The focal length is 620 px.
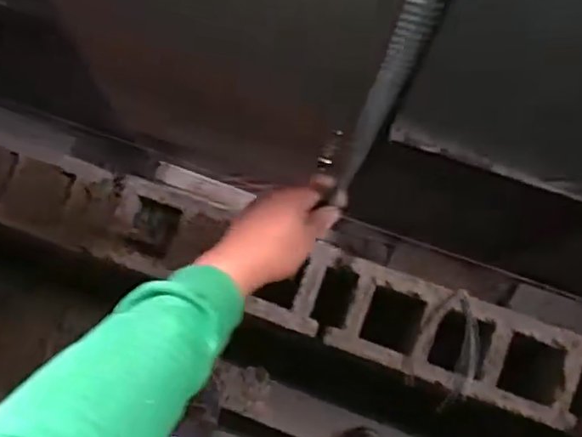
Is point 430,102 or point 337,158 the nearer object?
point 430,102

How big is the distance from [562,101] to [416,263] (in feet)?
3.60

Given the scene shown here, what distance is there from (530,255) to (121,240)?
4.866 feet

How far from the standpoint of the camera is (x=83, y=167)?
1.02 m

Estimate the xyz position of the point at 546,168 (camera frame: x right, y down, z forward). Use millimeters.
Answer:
(600, -116, 1501)

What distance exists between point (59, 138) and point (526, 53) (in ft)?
6.20

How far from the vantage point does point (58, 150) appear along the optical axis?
257.9 cm

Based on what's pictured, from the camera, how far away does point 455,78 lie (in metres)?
1.49

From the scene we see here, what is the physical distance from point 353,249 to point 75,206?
1.65 m

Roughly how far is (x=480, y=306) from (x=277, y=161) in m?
1.31

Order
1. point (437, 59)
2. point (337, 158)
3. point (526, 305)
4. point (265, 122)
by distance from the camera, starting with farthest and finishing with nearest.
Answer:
point (526, 305) > point (265, 122) > point (337, 158) > point (437, 59)

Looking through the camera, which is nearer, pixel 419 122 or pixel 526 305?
pixel 419 122

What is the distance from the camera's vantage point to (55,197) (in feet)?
3.20

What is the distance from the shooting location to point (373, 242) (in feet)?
8.04

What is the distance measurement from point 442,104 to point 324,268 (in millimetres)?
730

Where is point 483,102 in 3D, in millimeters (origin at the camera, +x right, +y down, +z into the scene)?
(449, -270, 1489)

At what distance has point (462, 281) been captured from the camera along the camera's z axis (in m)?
2.32

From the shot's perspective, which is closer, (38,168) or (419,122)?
(38,168)

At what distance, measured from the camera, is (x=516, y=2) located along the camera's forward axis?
4.363ft

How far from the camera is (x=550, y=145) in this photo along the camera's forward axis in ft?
4.75

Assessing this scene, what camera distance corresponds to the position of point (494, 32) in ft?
4.54

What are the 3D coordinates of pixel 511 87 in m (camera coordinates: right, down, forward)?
(0.492, -0.290, 1.429)

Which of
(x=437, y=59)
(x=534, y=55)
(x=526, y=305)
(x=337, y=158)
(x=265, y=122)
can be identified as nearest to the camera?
(x=534, y=55)
